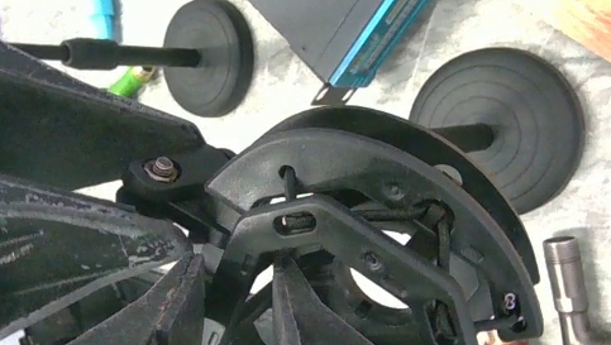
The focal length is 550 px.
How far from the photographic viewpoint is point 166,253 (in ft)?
0.49

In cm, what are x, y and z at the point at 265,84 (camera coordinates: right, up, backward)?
(-3.6, 7.7, -48.3)

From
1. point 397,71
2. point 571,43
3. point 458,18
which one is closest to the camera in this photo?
point 571,43

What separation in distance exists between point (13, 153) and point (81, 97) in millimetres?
37

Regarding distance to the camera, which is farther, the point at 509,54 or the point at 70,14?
the point at 70,14

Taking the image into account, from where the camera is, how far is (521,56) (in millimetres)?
347

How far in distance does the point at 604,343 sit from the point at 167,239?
29.1cm

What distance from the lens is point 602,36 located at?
0.32 meters

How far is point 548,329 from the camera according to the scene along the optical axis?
36.3 cm

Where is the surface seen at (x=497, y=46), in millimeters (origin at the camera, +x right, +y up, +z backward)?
(121, 80, -363)

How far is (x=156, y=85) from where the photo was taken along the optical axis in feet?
1.87

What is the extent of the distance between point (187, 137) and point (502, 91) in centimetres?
23.9

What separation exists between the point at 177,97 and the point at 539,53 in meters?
0.32

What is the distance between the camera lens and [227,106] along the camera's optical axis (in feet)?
1.65

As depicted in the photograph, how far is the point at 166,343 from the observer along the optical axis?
0.08 meters

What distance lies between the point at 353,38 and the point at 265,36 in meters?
0.14

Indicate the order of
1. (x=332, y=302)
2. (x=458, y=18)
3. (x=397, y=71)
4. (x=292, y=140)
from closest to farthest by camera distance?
(x=292, y=140) < (x=332, y=302) < (x=458, y=18) < (x=397, y=71)

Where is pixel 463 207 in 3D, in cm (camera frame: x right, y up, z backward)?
(3.5, -0.8, -12.7)

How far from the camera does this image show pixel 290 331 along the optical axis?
88mm

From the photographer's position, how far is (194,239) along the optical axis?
0.513ft

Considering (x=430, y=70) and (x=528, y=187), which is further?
(x=430, y=70)

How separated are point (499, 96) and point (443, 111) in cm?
3.7

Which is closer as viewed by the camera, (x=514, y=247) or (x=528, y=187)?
(x=514, y=247)
